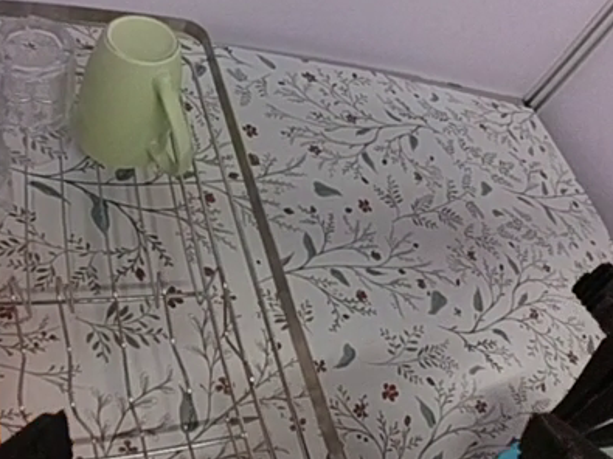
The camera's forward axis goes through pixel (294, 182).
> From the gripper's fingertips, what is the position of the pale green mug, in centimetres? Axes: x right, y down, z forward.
(-11.7, -11.2, 26.5)
